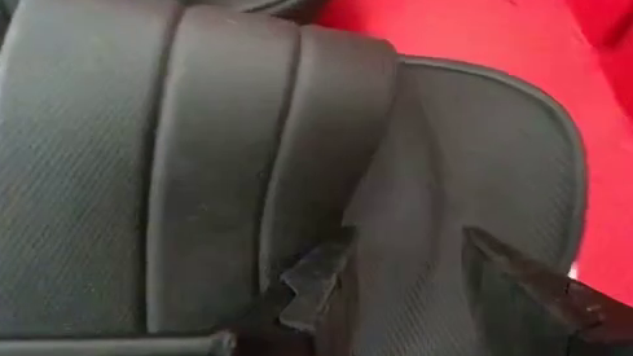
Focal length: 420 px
<question>Estimate the vertical offset, in the gripper frame, from the end-effector axis to the black slide at (183, 176). Report lengths in inches. Number only. Count up as positive.</question>
<answer>1.0</answer>
<question>left or right of the gripper, the black slide at (183, 176)?</question>
<answer>left</answer>
